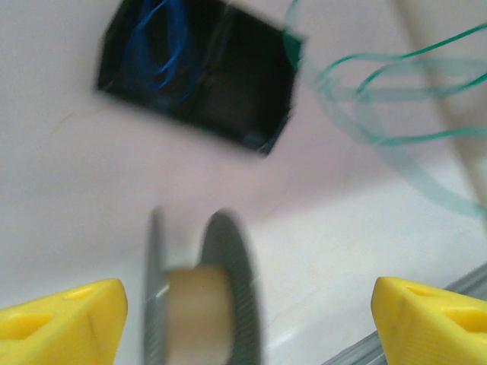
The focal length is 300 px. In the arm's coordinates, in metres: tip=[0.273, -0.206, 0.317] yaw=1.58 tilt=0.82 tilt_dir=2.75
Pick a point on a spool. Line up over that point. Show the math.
Spool: pixel (202, 304)
Where the gripper would land: (172, 281)
Offset right in the picture ≈ 0.024 m
Offset up in the picture ≈ -0.017 m
Picture right, in the arm's axes = (cos(yaw), sin(yaw)) = (cos(1.58), sin(1.58)) = (-0.009, 1.000)
Picture up, in the arm's axes = (-sin(yaw), cos(yaw)) = (-1.000, -0.009)
Move = offset right * picture right + offset up * picture up = 0.024 * (-0.009, 1.000) + (-0.017) * (-1.000, -0.009) = (0.017, 0.024) m
Goal = tip + move = (0.273, -0.206) + (0.017, 0.024) = (0.290, -0.182) m
Distance to move = sqrt(0.017^2 + 0.024^2) = 0.029 m
Lined up before moving (within 0.02 m)? 0.029 >= 0.02, so no
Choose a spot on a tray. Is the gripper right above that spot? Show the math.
Tray: pixel (227, 84)
Where the gripper would land: (172, 281)
Offset right in the picture ≈ 0.089 m
Offset up in the picture ≈ 0.286 m
Picture right, in the arm's axes = (cos(yaw), sin(yaw)) = (cos(1.58), sin(1.58)) = (-0.009, 1.000)
Picture up, in the arm's axes = (-sin(yaw), cos(yaw)) = (-1.000, -0.009)
Move = offset right * picture right + offset up * picture up = 0.089 * (-0.009, 1.000) + 0.286 * (-1.000, -0.009) = (-0.287, 0.086) m
Goal = tip + move = (0.273, -0.206) + (-0.287, 0.086) = (-0.014, -0.120) m
Distance to move = sqrt((-0.287)^2 + 0.086^2) = 0.300 m
Lined up (within 0.02 m)? 0.300 >= 0.02, so no
